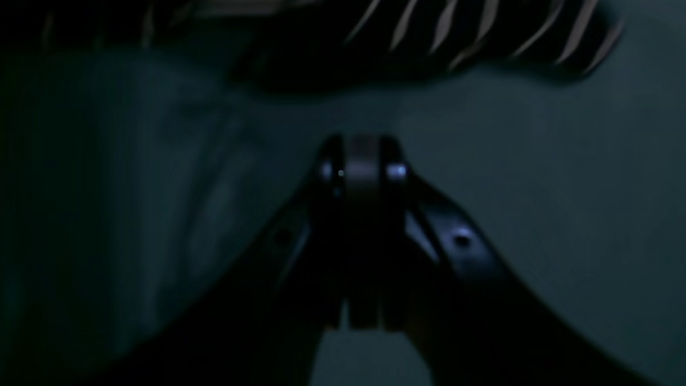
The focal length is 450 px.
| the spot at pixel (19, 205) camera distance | 23.7 cm. |
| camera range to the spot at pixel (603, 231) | 29.6 cm. |
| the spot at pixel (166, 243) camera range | 24.4 cm. |
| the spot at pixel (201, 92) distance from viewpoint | 26.8 cm. |
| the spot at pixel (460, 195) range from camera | 28.3 cm. |
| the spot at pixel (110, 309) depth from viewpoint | 23.2 cm. |
